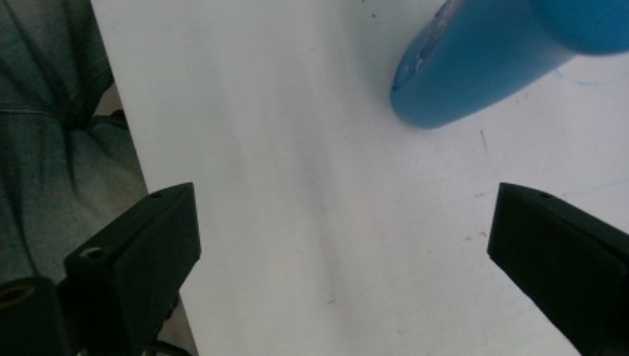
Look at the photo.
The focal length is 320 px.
How far into the scene is the bottle at (481, 67), counting from the camera? Report lengths in centimetres. -> 13.0 cm
How far into the scene is the point at (521, 165), counting from the camera? Report lengths in centimetres. -> 23.0 cm
How far into the scene is the point at (350, 246), counting from the camera? Report lengths in centimetres. -> 22.6 cm
How far into the scene is the point at (325, 246), counting from the camera? Report lengths in centimetres. -> 22.6 cm
How far into the scene is the point at (206, 198), counting from the camera? Report lengths in centimetres. -> 22.4 cm
How far into the scene is the point at (125, 89), counting from the camera? Report lengths in centimetres. -> 22.3 cm
Estimate depth: the point at (276, 30). Report lengths in centimetres. -> 22.6 cm
Work out how far the point at (229, 327) is from the camera's viewpoint. Report lengths in centimetres. -> 22.4 cm
